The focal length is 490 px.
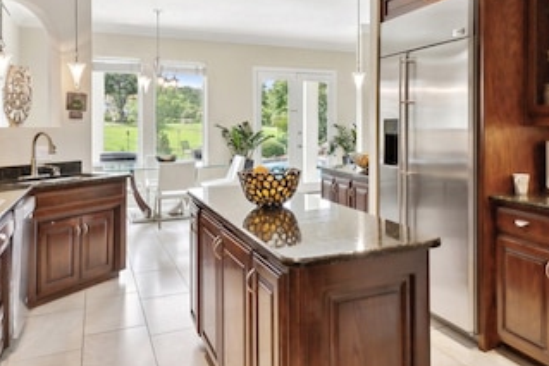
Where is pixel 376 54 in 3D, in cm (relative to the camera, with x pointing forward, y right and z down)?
(371, 80, -102)

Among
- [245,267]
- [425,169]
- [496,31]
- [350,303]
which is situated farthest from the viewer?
[425,169]

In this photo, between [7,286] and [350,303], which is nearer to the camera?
[350,303]

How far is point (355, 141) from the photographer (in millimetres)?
7875

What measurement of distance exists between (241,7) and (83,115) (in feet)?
9.24

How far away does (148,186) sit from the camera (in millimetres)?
7493

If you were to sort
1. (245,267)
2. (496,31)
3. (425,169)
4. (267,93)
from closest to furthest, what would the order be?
(245,267)
(496,31)
(425,169)
(267,93)

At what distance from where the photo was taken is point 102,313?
13.0 ft

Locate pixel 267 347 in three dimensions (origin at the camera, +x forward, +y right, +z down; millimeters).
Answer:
(1871, -10, 580)

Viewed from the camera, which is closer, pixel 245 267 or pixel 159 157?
pixel 245 267

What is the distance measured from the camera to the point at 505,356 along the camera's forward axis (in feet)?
9.39

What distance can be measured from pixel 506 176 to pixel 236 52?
21.0 ft

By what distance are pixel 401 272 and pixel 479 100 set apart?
4.71ft

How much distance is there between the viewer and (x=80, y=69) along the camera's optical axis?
4.44 meters

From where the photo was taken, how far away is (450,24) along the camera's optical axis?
285cm

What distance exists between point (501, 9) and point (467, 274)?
1.61 m

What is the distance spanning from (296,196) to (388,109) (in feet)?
3.72

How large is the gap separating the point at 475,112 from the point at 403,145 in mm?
687

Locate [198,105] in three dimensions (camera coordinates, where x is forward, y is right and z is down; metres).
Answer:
(8.41, -1.23, -1.33)

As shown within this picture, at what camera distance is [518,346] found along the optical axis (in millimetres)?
2744

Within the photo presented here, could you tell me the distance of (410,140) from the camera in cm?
331

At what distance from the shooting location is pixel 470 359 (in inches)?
113
